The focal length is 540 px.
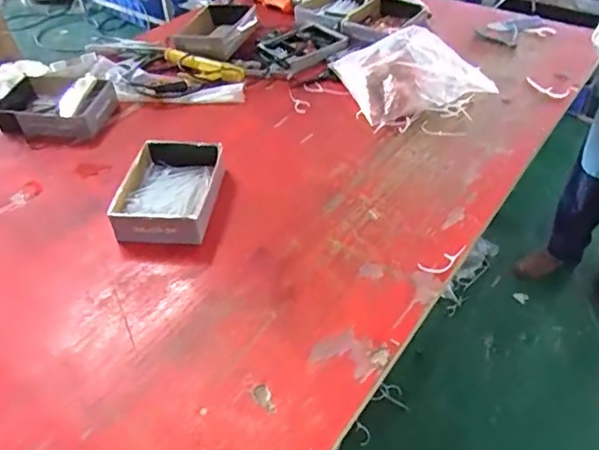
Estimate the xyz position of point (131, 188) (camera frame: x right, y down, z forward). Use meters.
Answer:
(-0.352, -0.077, 1.126)

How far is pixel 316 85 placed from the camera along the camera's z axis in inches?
58.01

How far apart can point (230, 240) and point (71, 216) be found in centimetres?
36.9

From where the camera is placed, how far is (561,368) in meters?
1.677

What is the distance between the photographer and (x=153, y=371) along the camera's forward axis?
823mm

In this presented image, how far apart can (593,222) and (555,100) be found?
61.9 cm

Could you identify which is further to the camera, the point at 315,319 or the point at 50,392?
the point at 315,319

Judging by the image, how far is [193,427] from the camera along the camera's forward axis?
29.89 inches

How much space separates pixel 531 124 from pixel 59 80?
1.224 metres

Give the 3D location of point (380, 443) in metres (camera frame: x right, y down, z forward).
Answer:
(0.229, 0.618, 1.521)

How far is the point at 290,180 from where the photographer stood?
46.12 inches

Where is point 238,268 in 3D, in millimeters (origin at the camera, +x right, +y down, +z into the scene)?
(-113, 79, 994)

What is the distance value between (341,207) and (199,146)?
34.0 centimetres

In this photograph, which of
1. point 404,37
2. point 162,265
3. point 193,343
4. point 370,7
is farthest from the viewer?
point 370,7

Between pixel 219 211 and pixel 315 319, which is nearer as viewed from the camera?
pixel 315 319

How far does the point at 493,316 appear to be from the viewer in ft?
6.068

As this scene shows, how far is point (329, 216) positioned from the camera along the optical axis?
108.8 centimetres

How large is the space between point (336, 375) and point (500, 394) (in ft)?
3.303

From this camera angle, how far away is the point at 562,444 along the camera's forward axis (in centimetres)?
148.3

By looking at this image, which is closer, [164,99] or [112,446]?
[112,446]

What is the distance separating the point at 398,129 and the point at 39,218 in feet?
2.727

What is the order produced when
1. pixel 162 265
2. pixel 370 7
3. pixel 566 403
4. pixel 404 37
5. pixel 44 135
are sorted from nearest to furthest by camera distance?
pixel 162 265 < pixel 44 135 < pixel 404 37 < pixel 566 403 < pixel 370 7

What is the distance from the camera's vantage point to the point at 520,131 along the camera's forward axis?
51.03 inches
